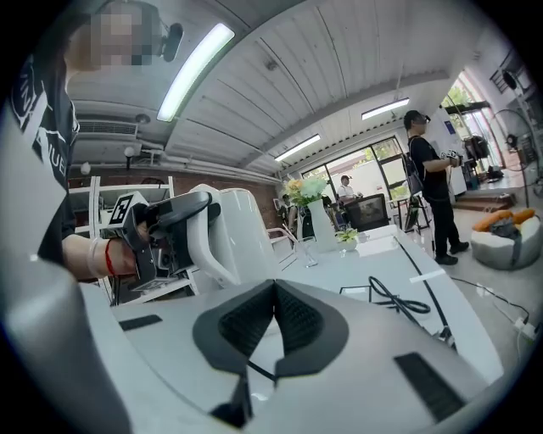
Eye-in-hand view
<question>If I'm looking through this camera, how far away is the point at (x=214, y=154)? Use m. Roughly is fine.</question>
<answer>2.6 metres</answer>
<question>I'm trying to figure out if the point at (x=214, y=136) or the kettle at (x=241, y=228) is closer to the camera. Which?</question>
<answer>The kettle at (x=241, y=228)</answer>
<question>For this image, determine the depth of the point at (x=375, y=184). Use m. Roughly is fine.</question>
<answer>3.2 metres</answer>
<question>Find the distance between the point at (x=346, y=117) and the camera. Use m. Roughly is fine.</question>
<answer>2.3 metres</answer>
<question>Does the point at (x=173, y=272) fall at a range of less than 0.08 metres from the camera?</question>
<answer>Nope</answer>
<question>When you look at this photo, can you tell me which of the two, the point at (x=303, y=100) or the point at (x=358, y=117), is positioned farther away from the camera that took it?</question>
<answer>The point at (x=358, y=117)</answer>
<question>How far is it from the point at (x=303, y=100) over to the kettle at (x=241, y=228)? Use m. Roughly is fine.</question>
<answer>2.6 metres</answer>
